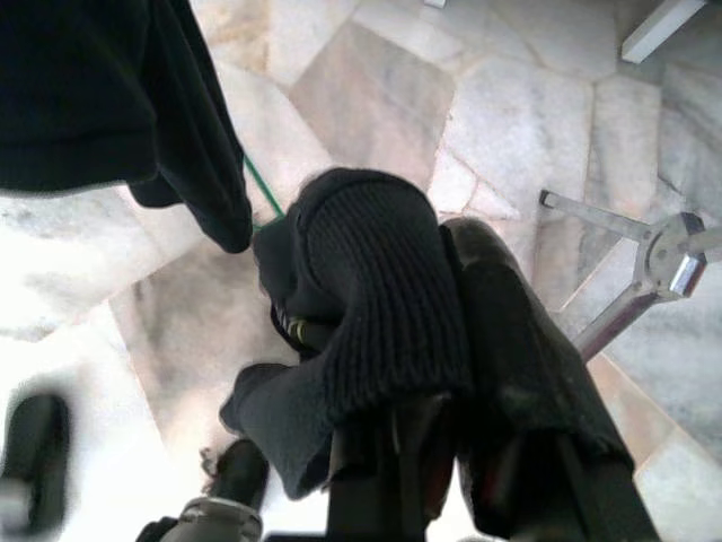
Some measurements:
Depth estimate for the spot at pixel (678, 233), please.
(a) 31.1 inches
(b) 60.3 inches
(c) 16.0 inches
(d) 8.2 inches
(c)
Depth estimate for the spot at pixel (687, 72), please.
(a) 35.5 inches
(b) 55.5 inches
(a)
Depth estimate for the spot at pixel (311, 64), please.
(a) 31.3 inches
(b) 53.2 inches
(a)
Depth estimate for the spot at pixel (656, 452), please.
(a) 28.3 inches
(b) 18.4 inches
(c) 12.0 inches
(a)
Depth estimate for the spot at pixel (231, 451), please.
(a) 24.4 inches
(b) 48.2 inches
(a)
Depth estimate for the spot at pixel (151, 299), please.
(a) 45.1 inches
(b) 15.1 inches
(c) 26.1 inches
(c)
